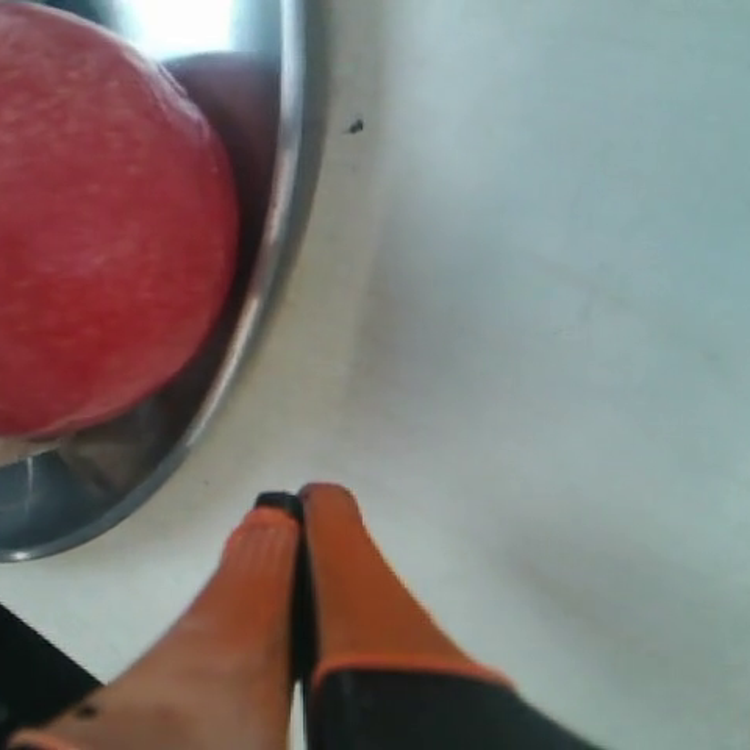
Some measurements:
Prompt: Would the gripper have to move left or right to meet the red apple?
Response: left

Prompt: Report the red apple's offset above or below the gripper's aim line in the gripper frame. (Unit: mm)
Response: up: 50 mm

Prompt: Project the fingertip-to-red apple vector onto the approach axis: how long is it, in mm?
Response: 9 mm

